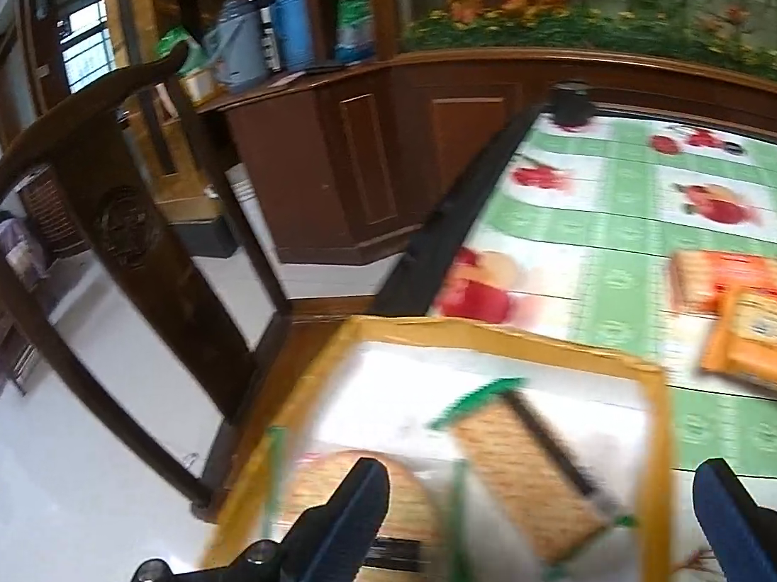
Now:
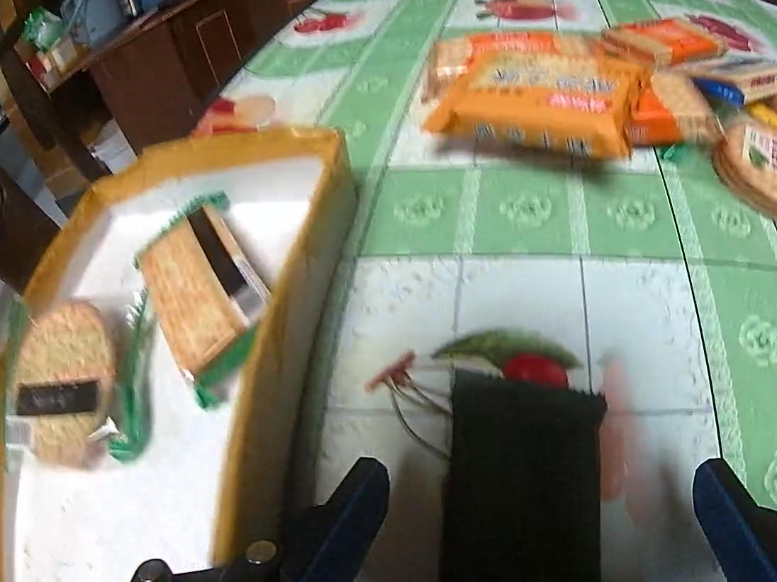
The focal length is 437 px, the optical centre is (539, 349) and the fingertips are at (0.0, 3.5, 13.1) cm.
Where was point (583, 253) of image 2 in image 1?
out of view
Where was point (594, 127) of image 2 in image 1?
out of view
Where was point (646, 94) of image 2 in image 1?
out of view
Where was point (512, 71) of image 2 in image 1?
[765, 323]
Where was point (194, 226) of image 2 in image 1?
[521, 416]
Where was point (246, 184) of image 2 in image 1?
[558, 380]
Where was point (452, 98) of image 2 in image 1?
[723, 341]
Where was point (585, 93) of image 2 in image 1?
out of view
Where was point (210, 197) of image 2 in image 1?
[519, 381]
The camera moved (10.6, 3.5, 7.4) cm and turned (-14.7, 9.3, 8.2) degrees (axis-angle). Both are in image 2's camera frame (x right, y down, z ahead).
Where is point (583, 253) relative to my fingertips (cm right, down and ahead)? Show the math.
Match in image 1: out of view, so can't triangulate
Depth ≈ 17.6 cm
Right of the camera = (x − centre x) × depth ÷ focal length = (583 − 539) × 17.6 ÷ 437 = 1.8 cm
Down from the camera = (y − centre y) × depth ÷ focal length = (253 − 349) × 17.6 ÷ 437 = -3.9 cm
Offset = (right, down, depth) − fingertips = (1.8, -3.9, 17.6) − (0.0, 3.5, 13.1) = (1.8, -7.4, 4.5) cm
Between the fingers? no
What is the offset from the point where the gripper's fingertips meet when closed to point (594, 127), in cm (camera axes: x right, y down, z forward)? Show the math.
Match in image 1: out of view, so can't triangulate
Depth ≈ 15.8 cm
Right of the camera ≈ 2.2 cm
Down from the camera ≈ -8.9 cm
Offset = (right, down, depth) − fingertips = (2.2, -8.9, 15.8) − (0.0, 3.5, 13.1) = (2.2, -12.4, 2.7) cm
Between the fingers? no
